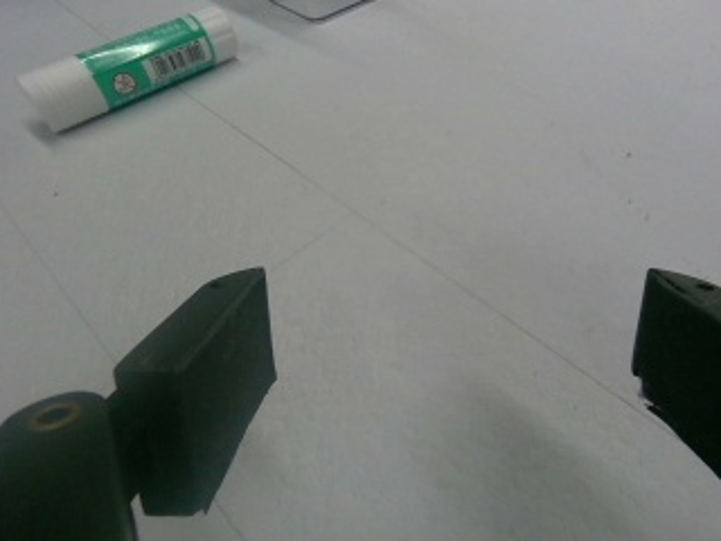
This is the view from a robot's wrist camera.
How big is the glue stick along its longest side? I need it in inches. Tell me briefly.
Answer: In the real world, the longest dimension of the glue stick is about 3.7 inches.
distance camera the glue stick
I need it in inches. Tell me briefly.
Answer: The glue stick is at a depth of 8.6 inches.
